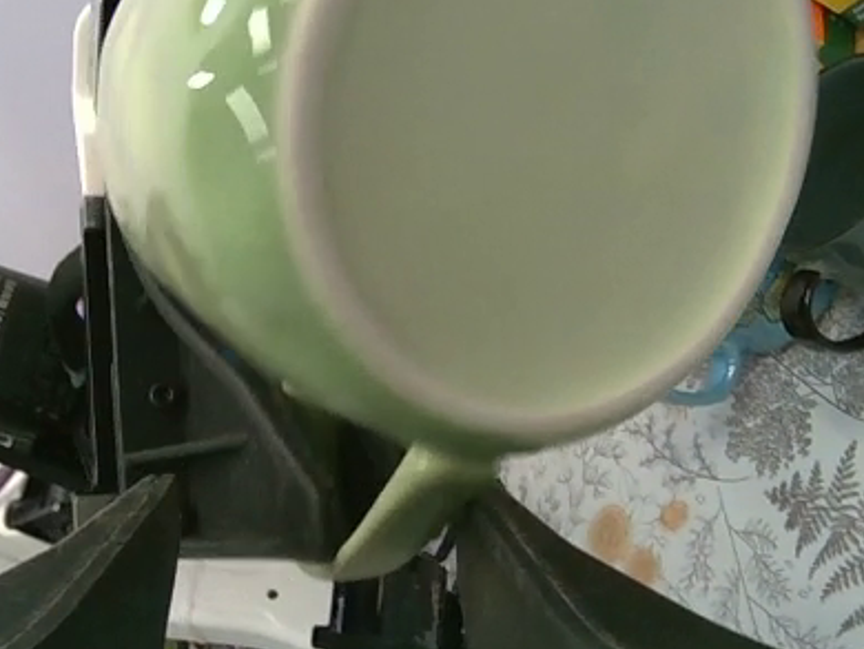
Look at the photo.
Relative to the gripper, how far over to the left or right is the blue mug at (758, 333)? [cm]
right 22.7cm
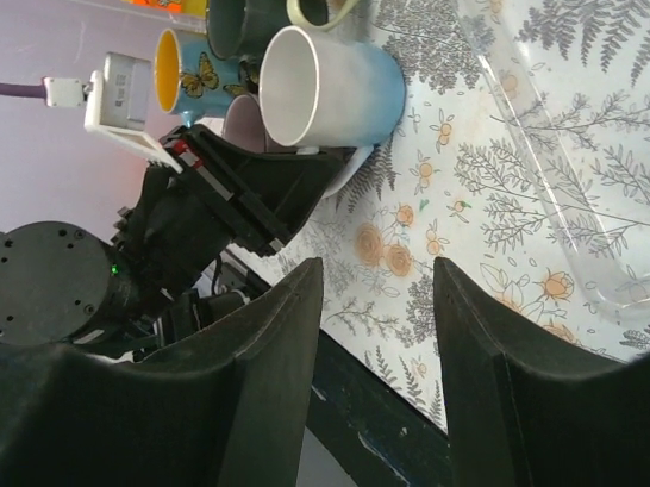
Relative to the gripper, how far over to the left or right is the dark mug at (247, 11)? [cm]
left 11.4cm
